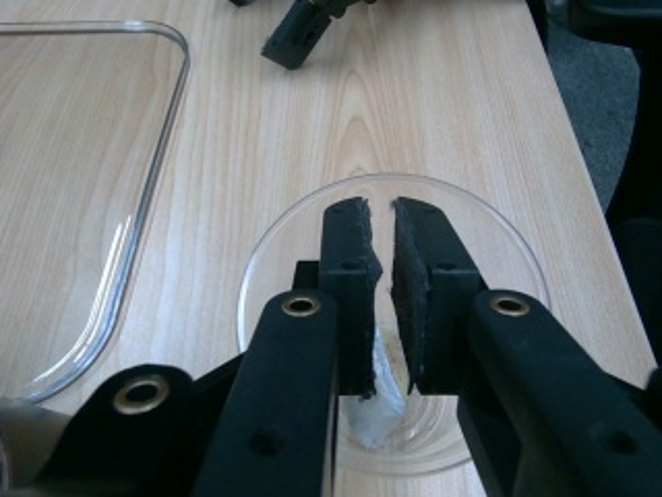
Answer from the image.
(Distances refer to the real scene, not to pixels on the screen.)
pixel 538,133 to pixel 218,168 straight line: 177 millimetres.
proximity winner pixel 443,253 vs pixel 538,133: Pixel 443,253.
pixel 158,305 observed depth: 210 millimetres.
